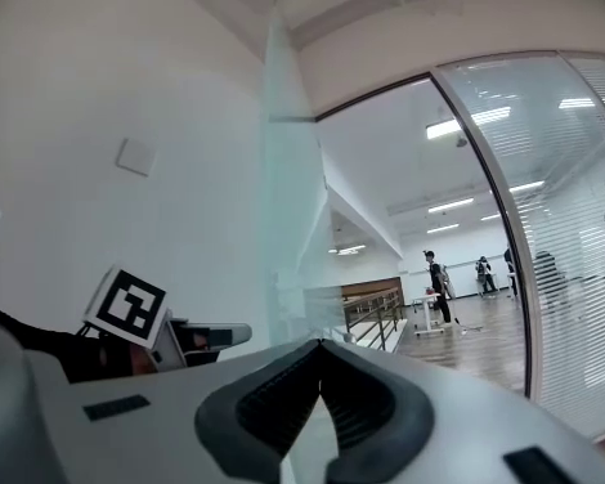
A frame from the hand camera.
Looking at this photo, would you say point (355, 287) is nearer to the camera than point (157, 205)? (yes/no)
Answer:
No
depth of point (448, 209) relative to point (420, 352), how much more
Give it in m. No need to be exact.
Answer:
Approx. 1.7 metres
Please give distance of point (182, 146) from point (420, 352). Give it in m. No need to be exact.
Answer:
Approx. 3.4 metres
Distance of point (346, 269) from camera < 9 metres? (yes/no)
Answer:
Yes
